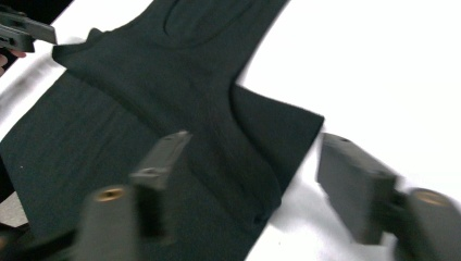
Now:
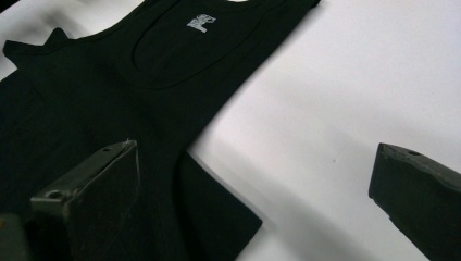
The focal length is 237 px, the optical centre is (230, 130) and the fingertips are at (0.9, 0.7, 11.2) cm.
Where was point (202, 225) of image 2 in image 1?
[266, 133]
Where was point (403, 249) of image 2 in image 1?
out of view
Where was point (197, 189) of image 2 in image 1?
[253, 107]
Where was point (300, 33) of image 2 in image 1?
out of view
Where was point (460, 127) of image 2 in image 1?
out of view
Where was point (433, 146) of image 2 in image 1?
out of view
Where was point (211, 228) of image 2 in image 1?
[275, 134]
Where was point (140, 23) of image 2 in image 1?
[165, 3]
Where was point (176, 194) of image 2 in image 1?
[234, 116]
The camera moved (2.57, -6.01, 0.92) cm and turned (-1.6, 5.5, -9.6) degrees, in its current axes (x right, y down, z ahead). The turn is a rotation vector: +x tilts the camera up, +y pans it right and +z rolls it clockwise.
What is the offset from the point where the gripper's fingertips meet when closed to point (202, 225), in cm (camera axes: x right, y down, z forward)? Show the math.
Match in image 1: (266, 133)
Lens distortion: small
Corrected for the turn = (266, 133) rotated by (1.6, -5.5, 9.6) degrees = (243, 130)
Disparity in y = 130 - 225 = -95 px
Pixels from centre = 130 - 130 = 0 px
Depth = (focal length · move down - pixels from centre · move ahead) / disparity = (237 · (-6.01) - 0 · 0.92) / (-95) = (-1424.37 - 0) / (-95) = -1424.37 / (-95) = 15.0 cm
Right of the camera = (x - centre x) · depth / focal length = (202 - 230) · 15.0 / 237 = -1.8 cm
Down from the camera = (y - centre y) · depth / focal length = (225 - 130) · 15.0 / 237 = 6.0 cm
From the fingertips = (right, down, depth) - fingertips = (-1.8, 6.0, 15.0) - (0.9, 0.7, 11.2) = (-2.7, 5.3, 3.8) cm
Would closing now pinch that exact spot? no
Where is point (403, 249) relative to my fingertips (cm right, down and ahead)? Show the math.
Match in image 1: out of view, so can't triangulate
Estimated depth ≈ 12.1 cm
Right of the camera ≈ 9.0 cm
Down from the camera ≈ 6.1 cm
From the fingertips = (right, down, depth) - fingertips = (9.0, 6.1, 12.1) - (0.9, 0.7, 11.2) = (8.1, 5.4, 0.9) cm
Would closing now pinch that exact spot? no
